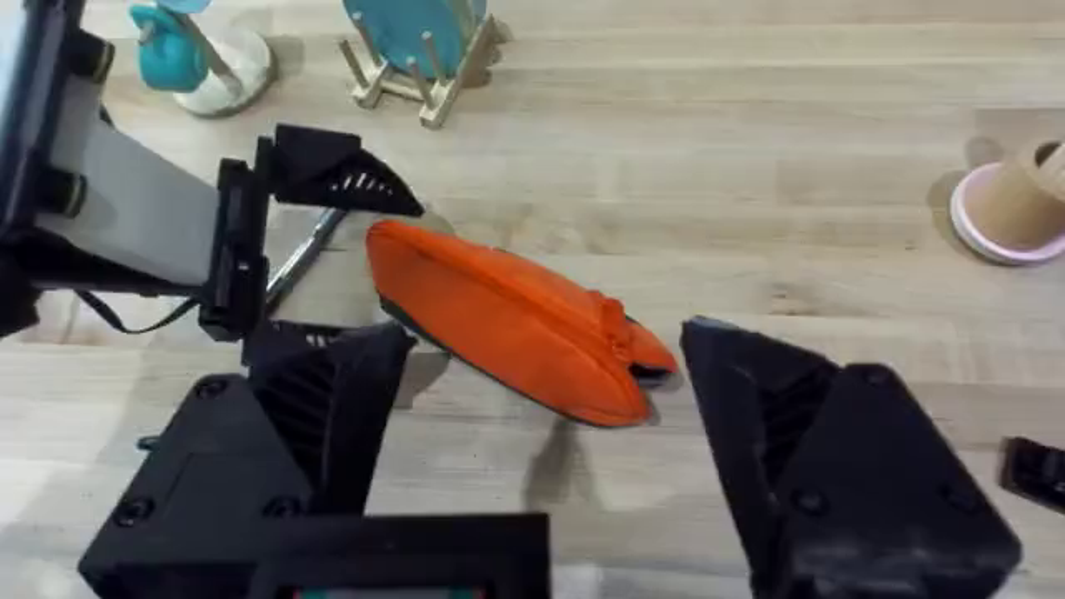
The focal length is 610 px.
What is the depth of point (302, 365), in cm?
15.6
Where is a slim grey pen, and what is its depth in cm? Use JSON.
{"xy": [308, 250], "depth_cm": 50.0}
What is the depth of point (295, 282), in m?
0.499
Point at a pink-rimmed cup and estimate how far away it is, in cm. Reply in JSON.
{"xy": [1015, 207], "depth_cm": 40.4}
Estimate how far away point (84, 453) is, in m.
0.466
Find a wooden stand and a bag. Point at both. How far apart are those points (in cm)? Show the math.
Wooden stand: at (436, 107), depth ≈ 52.7 cm
Bag: at (518, 316), depth ≈ 38.2 cm
Difference in the image plane ≈ 19.1 cm
Depth difference = 52.7 - 38.2 = 14.5 cm
Straight-line distance = √(difference in the image plane² + depth difference²) = √(19.1² + 14.5²) = 24.0 cm
